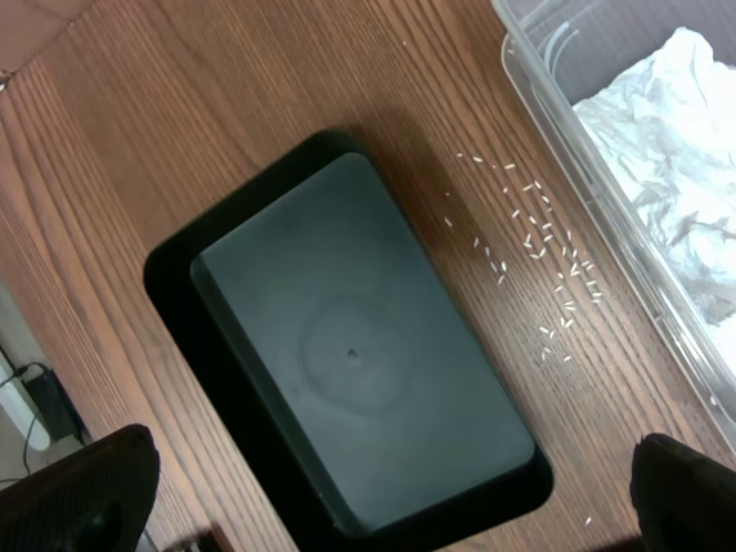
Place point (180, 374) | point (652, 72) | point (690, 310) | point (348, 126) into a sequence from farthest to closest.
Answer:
point (180, 374) → point (348, 126) → point (652, 72) → point (690, 310)

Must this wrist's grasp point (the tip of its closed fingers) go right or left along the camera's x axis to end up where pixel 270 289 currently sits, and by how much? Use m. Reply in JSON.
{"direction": "left", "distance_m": 0.077}

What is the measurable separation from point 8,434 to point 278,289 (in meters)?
1.796

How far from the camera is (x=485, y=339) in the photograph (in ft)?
1.114

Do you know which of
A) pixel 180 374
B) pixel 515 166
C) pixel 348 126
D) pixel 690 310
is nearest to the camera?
pixel 690 310

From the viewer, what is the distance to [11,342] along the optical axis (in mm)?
1667

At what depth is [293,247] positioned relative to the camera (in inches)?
14.59

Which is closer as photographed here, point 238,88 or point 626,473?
point 626,473

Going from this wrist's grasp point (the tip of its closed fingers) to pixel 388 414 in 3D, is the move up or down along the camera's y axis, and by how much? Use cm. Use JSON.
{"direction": "down", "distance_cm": 6.7}

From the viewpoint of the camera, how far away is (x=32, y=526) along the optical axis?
6.6 centimetres

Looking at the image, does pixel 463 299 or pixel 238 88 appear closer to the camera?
pixel 463 299

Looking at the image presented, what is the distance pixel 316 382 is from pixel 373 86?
0.713 ft

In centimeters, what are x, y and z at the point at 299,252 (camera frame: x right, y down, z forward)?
(-4.9, -1.7, 36.9)

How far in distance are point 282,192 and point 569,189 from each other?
198 millimetres

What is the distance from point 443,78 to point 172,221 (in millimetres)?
233

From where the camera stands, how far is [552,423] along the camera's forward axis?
333mm

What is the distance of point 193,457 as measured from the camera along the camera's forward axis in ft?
1.380

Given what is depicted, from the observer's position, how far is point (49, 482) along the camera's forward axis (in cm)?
7.1

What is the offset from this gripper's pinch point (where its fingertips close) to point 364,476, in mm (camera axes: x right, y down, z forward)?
(-7, 117, 280)

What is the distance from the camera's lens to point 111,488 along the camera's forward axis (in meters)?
0.082

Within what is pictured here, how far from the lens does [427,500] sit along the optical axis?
362mm

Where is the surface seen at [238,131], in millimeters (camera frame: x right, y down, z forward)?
(-95, -107, 375)

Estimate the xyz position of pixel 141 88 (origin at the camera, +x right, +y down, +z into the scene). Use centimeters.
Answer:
(-17.4, -14.5, 39.4)

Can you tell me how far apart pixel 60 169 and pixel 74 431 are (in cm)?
147.9

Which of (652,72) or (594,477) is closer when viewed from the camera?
(652,72)

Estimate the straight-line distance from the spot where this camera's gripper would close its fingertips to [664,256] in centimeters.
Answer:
20.3

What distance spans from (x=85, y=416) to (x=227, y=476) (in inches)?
5.65
